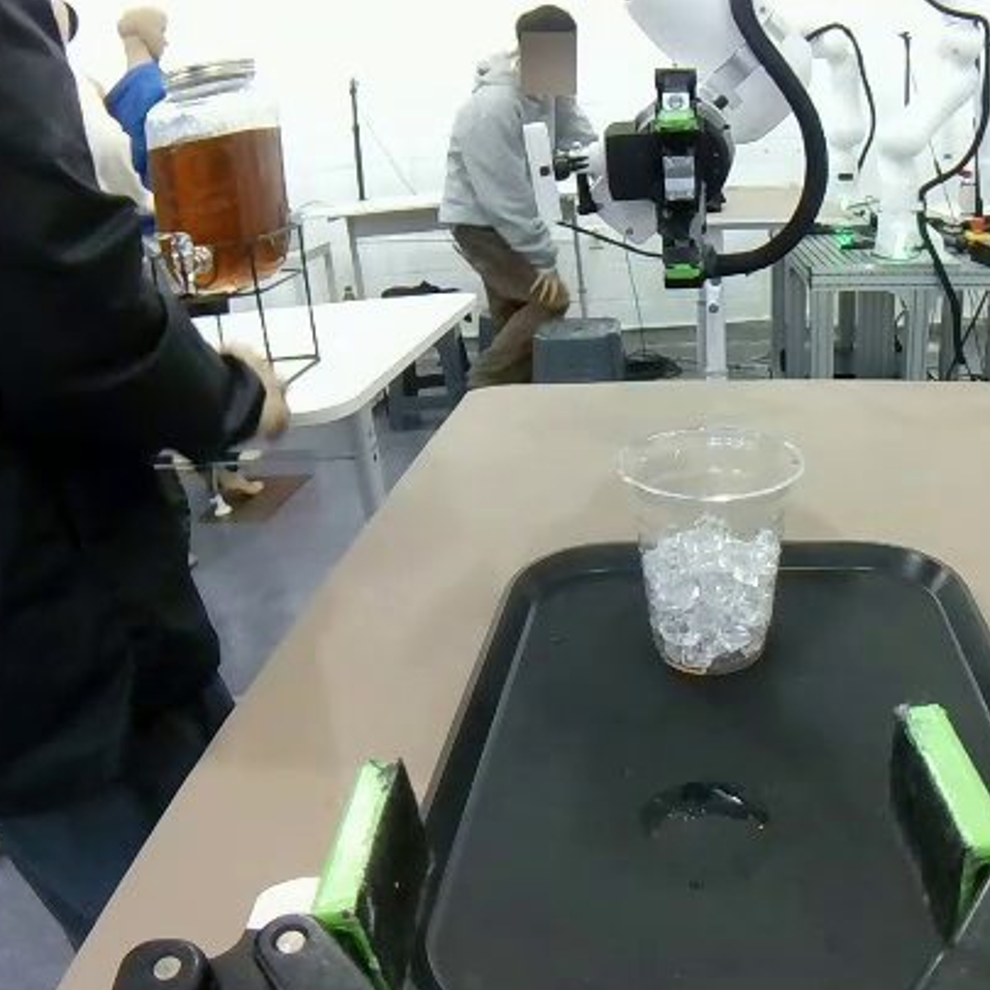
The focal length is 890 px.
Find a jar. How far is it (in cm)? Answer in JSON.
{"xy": [213, 138], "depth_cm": 82.6}
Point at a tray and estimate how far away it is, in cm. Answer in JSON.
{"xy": [673, 861], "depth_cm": 33.0}
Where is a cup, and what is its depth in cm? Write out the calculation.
Position in the image: (702, 609)
Edge pixels: (711, 429), (711, 673)
Span in pixels = 673 - 429 = 244 px
Physical span ≈ 12.5 cm
Distance from the camera = focal length · physical span / span in pixels = 890 · 12.5 / 244 = 45.6 cm
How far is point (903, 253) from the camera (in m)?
2.313
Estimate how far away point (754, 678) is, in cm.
44.0
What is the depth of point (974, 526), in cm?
57.9
